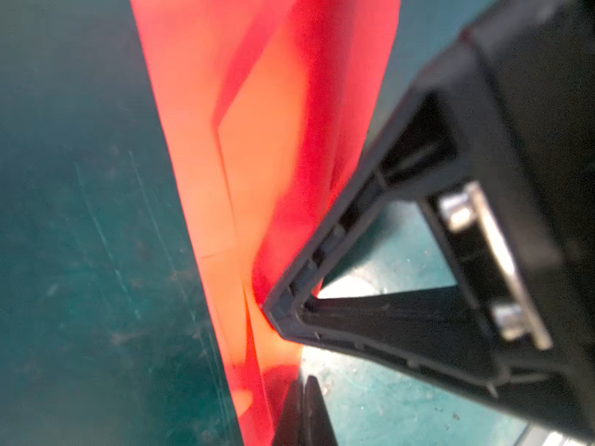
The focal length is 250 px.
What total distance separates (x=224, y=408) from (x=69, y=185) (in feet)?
0.28

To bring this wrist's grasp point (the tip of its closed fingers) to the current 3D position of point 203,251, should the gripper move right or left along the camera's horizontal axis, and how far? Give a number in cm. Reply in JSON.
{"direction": "left", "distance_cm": 3.4}

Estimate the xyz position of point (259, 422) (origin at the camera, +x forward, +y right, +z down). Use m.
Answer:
(0.094, -0.014, 0.071)

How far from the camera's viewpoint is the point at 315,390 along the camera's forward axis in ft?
0.26

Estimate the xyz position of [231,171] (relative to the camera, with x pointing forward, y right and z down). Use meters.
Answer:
(0.089, -0.023, -0.017)

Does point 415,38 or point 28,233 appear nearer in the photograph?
point 28,233

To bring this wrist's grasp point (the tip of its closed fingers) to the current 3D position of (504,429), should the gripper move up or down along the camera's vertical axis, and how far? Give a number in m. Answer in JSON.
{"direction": "down", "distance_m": 0.058}

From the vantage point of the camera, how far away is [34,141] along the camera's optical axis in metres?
0.07

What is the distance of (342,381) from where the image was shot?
0.343 feet

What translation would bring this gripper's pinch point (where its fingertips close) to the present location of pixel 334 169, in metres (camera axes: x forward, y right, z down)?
(0.009, 0.013, -0.074)

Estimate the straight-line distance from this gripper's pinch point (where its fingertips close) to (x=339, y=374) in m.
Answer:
0.02

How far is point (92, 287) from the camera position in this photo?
7.8 cm

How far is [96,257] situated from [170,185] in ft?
0.10

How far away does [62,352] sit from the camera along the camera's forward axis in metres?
0.08

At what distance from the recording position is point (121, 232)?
0.08 metres

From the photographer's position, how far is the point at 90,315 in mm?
78

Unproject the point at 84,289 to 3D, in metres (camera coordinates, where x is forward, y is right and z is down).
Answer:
(0.078, -0.065, 0.019)

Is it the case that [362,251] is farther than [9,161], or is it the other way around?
[362,251]

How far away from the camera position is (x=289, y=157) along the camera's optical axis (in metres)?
0.10

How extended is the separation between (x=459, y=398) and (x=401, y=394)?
0.136 ft

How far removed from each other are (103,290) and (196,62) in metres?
0.07

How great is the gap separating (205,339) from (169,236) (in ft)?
0.12

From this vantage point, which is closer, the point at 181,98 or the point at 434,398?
the point at 181,98

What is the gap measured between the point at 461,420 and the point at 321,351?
0.310ft

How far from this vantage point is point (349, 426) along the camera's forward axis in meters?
0.11
